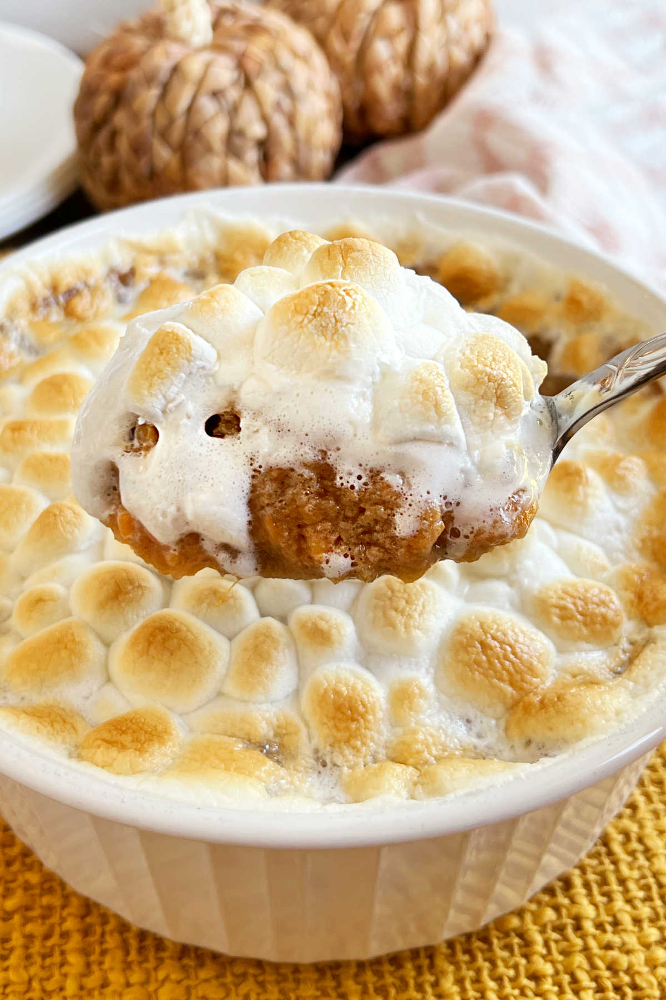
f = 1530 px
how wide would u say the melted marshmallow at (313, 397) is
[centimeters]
7.3
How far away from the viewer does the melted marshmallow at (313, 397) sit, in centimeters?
23.6
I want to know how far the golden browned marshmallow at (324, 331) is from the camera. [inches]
9.3
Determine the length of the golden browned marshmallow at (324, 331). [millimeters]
21
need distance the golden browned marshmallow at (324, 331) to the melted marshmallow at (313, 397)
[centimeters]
1.0
